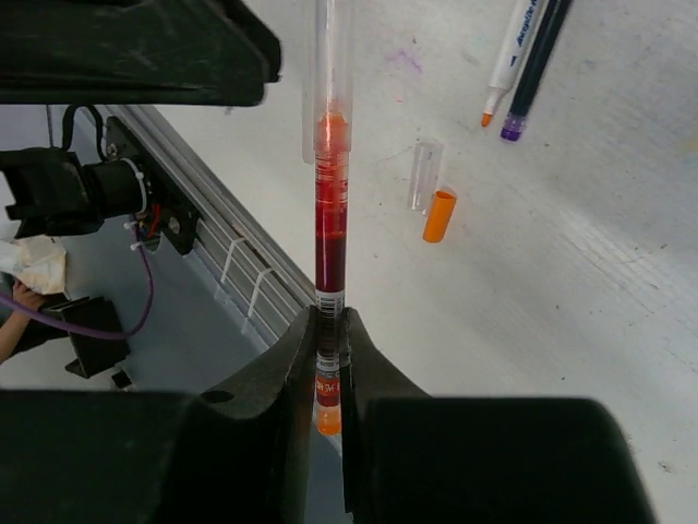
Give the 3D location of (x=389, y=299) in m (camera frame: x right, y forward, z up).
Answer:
(0.030, 0.313, -0.023)

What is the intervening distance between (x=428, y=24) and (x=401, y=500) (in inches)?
10.11

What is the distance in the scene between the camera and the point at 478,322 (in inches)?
10.61

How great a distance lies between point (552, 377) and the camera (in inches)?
9.73

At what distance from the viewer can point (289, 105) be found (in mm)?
323

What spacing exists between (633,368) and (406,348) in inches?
5.67

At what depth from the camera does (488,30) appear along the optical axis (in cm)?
21.5

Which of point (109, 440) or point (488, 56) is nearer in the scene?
point (109, 440)

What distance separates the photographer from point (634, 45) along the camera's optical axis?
179 millimetres

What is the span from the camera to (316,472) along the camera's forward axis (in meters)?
0.46

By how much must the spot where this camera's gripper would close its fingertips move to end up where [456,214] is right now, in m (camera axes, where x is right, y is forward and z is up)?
(0.071, 0.108, 0.049)

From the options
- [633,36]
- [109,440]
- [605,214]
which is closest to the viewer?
[109,440]

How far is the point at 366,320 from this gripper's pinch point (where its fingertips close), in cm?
18.8

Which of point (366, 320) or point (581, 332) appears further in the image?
point (366, 320)

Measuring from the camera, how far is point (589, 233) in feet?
0.69

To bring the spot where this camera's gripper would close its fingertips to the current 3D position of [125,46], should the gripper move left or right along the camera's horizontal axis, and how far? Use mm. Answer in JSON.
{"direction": "left", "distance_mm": 49}

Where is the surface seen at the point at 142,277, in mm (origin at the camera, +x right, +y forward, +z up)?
(-302, 621, -14)

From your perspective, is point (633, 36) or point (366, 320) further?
point (366, 320)

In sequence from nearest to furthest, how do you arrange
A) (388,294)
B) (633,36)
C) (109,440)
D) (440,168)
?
1. (109,440)
2. (633,36)
3. (440,168)
4. (388,294)

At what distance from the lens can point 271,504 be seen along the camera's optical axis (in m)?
0.07

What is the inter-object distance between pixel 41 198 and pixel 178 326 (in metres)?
0.25

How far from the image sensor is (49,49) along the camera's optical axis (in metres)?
0.10

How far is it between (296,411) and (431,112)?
20.8 cm

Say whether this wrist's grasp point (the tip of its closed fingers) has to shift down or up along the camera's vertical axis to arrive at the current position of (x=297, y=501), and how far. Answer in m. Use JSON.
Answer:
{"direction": "down", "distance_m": 0.036}

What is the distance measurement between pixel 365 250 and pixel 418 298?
0.172 feet

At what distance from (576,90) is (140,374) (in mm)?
798

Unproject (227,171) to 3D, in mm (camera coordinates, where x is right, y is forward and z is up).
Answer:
(-114, 401, 91)
